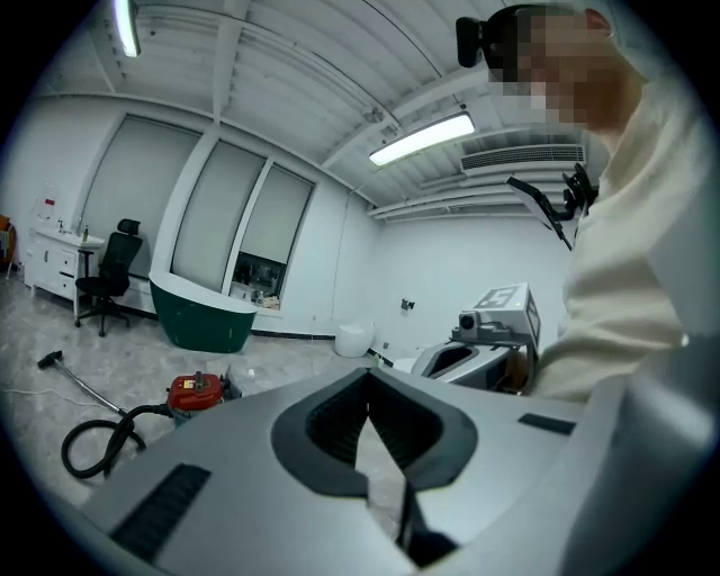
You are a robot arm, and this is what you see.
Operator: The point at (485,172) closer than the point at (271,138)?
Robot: yes
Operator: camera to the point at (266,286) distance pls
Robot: 2.45 m
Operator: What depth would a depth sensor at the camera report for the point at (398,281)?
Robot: 2.78 m
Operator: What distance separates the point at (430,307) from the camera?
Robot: 2.29 m
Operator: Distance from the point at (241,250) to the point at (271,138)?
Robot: 1.64 m
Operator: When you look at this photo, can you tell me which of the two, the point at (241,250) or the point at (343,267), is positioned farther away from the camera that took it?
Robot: the point at (343,267)
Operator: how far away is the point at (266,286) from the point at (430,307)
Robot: 2.49 m
